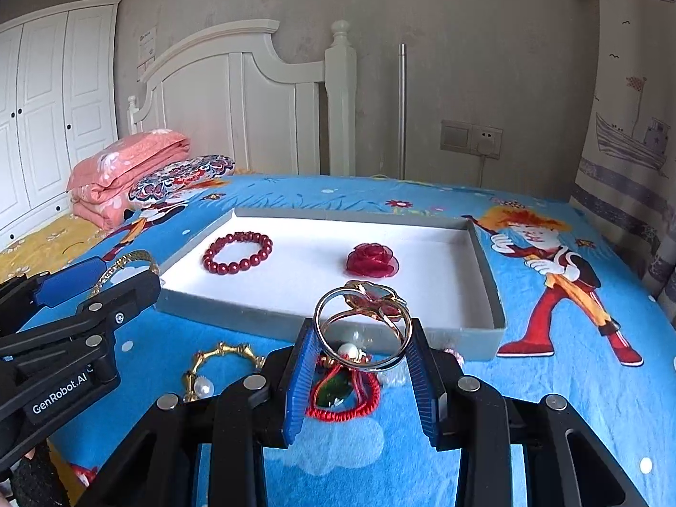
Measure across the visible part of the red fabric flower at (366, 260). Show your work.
True span ≈ 4.7 cm
Endpoints: (347, 260), (397, 260)
Span in pixels = 397 - 347 = 50 px
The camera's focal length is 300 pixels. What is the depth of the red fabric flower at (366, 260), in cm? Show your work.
Depth = focal length * true span / span in pixels = 300 * 4.7 / 50 = 28.2 cm
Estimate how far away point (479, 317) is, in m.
0.216
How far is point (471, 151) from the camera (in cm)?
75.7
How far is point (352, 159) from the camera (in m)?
0.881
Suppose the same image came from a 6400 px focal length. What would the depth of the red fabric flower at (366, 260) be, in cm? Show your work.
Depth = focal length * true span / span in pixels = 6400 * 4.7 / 50 = 601.6 cm
